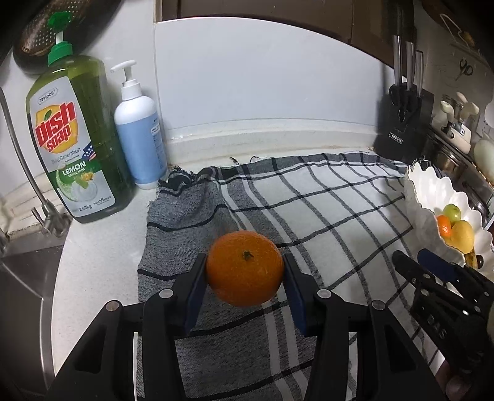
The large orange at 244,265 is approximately 4.2 centimeters in width.
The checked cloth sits 24.2 centimeters from the camera.
